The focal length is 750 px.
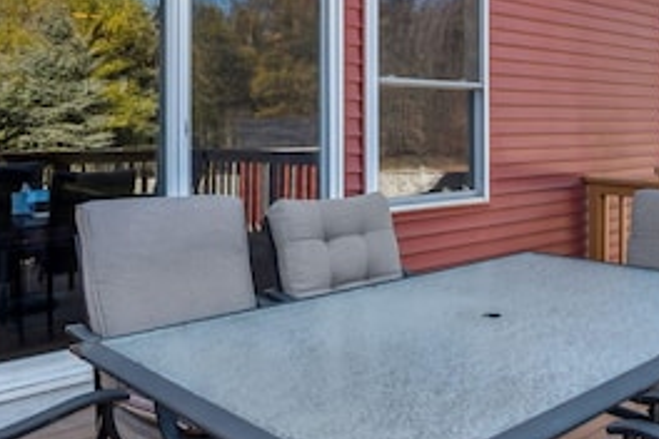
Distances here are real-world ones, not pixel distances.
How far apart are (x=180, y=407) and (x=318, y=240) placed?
1439 mm

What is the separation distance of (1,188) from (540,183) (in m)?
3.58

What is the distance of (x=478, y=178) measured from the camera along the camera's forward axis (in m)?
5.05

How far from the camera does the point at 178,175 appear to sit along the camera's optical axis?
3639mm

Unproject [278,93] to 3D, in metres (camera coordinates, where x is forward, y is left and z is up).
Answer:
(4.02, 0.27, 0.68)

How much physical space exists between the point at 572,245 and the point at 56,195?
12.3 ft

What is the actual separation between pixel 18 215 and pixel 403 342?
213cm

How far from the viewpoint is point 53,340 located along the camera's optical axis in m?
3.56

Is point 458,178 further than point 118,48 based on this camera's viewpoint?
Yes

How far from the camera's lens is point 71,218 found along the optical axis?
3.69 meters

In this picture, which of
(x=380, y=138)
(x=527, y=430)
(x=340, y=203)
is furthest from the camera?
(x=380, y=138)

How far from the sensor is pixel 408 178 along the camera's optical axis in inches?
184

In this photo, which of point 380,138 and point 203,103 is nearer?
point 203,103

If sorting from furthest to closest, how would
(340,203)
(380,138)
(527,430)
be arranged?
(380,138) > (340,203) > (527,430)

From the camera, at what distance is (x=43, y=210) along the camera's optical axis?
360 cm

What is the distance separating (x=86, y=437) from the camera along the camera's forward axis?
11.1ft

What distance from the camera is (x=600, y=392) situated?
5.39 feet

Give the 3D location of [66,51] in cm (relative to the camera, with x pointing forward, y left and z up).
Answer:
(341, 116, 76)

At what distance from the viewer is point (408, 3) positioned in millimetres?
4536

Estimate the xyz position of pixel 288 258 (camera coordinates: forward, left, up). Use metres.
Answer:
(2.97, 0.15, -0.13)

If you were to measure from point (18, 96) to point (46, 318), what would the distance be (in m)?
0.99

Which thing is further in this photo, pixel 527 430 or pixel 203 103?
pixel 203 103

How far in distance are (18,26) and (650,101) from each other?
17.4 ft
